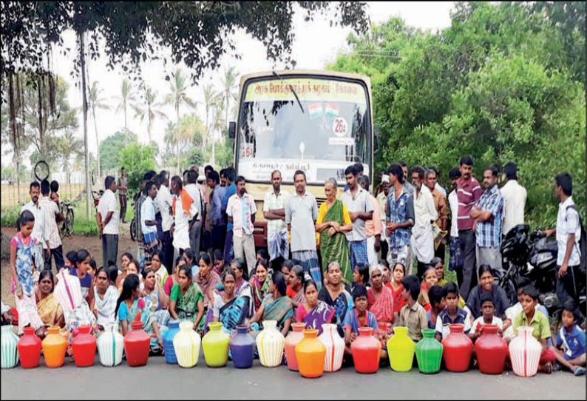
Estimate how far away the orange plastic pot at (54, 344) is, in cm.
525.4
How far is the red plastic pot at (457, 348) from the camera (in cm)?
502.7
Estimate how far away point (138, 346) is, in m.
5.262
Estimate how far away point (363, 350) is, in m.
5.043
